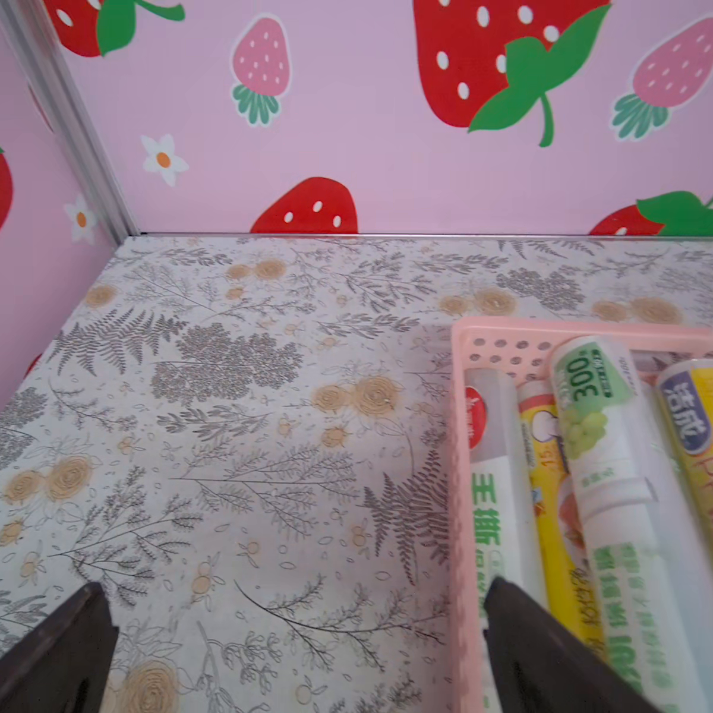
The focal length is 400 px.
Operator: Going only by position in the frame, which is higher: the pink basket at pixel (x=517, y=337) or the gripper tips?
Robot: the pink basket at pixel (x=517, y=337)
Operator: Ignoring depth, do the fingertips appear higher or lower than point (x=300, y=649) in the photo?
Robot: higher
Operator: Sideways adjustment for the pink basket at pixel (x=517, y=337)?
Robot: right 16 centimetres
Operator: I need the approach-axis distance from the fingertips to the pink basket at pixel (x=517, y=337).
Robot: 21 centimetres
